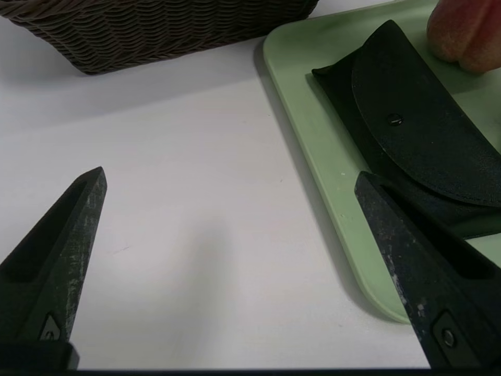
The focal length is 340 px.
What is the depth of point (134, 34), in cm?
27.4
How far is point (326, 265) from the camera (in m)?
0.225
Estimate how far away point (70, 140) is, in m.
0.286
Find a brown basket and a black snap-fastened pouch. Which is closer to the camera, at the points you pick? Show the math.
Brown basket: pixel (112, 34), depth ≈ 26.7 cm
Black snap-fastened pouch: pixel (423, 145), depth ≈ 22.1 cm
Compare the depths: 22.1 < 26.7
Closer: black snap-fastened pouch
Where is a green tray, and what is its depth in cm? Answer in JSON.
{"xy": [307, 45], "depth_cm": 31.1}
